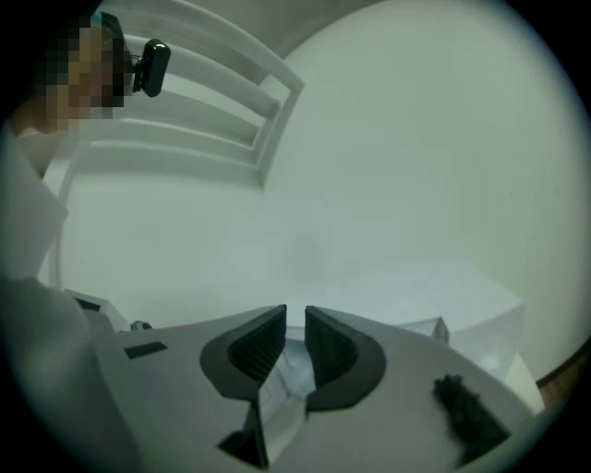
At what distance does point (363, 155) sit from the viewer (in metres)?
0.440

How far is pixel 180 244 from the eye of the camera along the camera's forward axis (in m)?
0.427

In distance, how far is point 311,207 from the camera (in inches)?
23.58

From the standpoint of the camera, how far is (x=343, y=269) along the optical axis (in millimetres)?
513

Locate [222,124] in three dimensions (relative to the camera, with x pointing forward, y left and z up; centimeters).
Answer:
(67.1, 46.0, 69.4)

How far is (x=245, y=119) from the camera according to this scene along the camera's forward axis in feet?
2.359

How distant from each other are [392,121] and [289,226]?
0.619 m

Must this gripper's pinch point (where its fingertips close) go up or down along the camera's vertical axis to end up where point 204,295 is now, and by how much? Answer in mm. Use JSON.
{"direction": "down", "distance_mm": 165}

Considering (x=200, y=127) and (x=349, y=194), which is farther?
(x=200, y=127)

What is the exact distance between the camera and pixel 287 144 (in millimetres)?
667

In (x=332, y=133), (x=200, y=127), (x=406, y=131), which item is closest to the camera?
(x=406, y=131)

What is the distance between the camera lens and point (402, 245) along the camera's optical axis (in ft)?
1.258

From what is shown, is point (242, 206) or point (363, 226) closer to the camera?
point (363, 226)

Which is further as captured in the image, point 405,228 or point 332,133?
point 332,133

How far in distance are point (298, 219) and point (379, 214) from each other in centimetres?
34.6

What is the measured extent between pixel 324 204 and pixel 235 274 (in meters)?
0.474

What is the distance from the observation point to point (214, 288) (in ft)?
1.544

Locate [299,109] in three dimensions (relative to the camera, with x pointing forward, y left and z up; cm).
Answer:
(59.8, -2.0, 67.8)

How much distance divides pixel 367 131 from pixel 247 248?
706 mm

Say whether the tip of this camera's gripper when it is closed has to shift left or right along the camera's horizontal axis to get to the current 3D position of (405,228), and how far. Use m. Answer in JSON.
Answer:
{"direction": "right", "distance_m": 0.355}

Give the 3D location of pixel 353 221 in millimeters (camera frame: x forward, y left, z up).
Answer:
(488, -210, 53)

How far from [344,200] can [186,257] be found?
628 millimetres

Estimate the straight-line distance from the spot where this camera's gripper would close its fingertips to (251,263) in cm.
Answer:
56.3

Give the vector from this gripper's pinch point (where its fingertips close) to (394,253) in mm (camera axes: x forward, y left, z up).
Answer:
(291, -329, -6)

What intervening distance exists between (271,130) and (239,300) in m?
0.958

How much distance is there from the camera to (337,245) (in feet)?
1.743

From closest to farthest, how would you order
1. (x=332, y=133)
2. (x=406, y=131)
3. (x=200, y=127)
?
(x=406, y=131) < (x=332, y=133) < (x=200, y=127)
